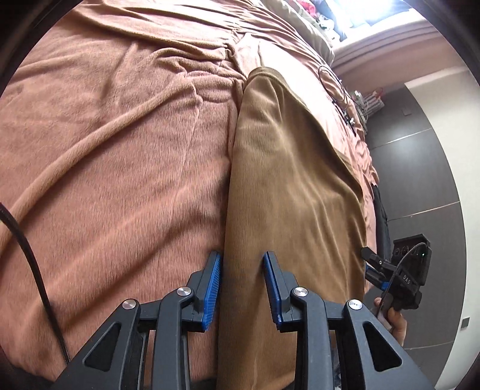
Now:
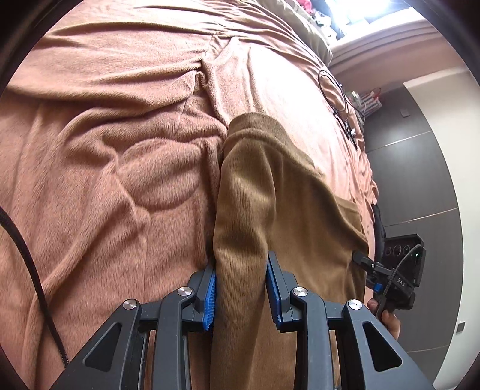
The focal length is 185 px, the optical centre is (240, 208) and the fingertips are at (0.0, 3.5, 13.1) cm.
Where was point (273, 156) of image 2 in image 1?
[276, 87]
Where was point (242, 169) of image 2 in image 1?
[257, 88]
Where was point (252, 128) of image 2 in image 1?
[262, 71]
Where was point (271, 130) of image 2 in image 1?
[275, 75]
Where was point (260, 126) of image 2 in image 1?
[267, 71]
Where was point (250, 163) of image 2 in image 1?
[262, 86]
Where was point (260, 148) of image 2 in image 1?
[268, 80]
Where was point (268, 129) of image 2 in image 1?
[273, 73]
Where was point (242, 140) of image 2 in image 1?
[256, 76]
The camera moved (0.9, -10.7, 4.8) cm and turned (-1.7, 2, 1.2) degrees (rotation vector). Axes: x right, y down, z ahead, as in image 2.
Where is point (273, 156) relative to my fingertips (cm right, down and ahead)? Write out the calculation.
Match in image 1: (276, 87)
Lens distortion: too large to triangulate
Depth ≈ 12.3 cm
Right of the camera = (x - centre x) × depth / focal length = (273 - 240) × 12.3 / 185 = 2.2 cm
Down from the camera = (y - centre y) × depth / focal length = (156 - 208) × 12.3 / 185 = -3.5 cm
Offset = (right, down, depth) - fingertips = (2.2, -3.5, 12.3) - (0.0, 3.5, 13.1) = (2.2, -7.0, -0.8) cm
Would closing now pinch that exact spot? no
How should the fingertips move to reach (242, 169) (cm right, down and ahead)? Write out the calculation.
Match in image 1: (257, 88)
Lens distortion: too large to triangulate
Depth ≈ 11.3 cm
Right of the camera = (x - centre x) × depth / focal length = (242 - 240) × 11.3 / 185 = 0.1 cm
Down from the camera = (y - centre y) × depth / focal length = (169 - 208) × 11.3 / 185 = -2.4 cm
Offset = (right, down, depth) - fingertips = (0.1, -2.4, 11.3) - (0.0, 3.5, 13.1) = (0.1, -5.9, -1.8) cm
Would closing now pinch that exact spot? no
